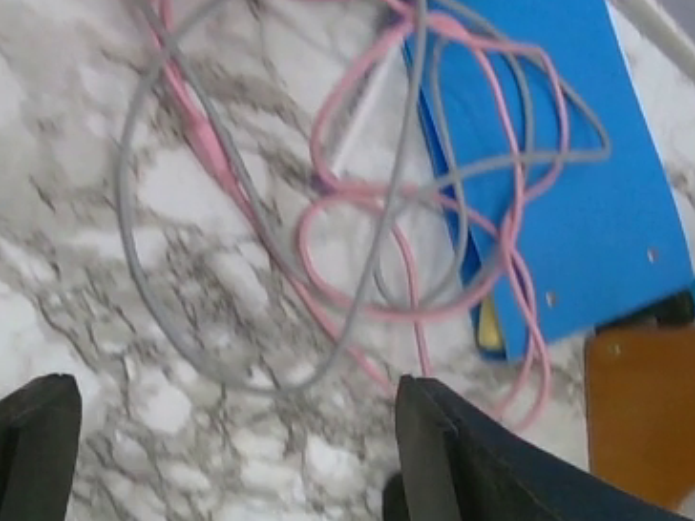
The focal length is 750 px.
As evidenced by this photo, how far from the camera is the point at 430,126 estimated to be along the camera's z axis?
0.40 metres

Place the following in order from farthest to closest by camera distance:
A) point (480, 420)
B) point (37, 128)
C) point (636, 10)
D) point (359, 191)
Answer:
point (636, 10), point (359, 191), point (37, 128), point (480, 420)

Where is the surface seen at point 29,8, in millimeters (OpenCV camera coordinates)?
(-131, -104, 302)

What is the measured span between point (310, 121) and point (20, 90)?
0.448 feet

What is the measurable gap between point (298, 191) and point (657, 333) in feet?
0.69

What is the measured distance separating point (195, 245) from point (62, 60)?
9.6 centimetres

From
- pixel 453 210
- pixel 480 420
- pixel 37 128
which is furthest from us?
pixel 453 210

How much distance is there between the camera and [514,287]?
0.38 meters

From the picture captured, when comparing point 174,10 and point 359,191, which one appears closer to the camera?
point 174,10

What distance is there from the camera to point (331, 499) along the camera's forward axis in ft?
1.17

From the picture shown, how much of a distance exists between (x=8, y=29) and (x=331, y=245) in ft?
0.56

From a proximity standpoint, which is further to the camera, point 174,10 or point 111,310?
point 174,10

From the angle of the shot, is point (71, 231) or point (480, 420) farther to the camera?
point (71, 231)

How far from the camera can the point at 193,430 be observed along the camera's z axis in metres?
0.32

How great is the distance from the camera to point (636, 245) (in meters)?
0.46

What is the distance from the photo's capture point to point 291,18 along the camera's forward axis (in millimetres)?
369

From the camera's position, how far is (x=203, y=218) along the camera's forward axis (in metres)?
0.34

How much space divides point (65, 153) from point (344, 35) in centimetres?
15.7

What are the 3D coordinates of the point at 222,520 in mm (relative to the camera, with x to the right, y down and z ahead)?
(-56, 116, 325)

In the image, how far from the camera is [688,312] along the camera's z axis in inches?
18.99

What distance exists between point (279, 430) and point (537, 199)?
0.19 m

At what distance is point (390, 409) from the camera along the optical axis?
1.244 feet

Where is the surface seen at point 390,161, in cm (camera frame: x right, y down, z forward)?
(2.1, -5.1, 39.4)
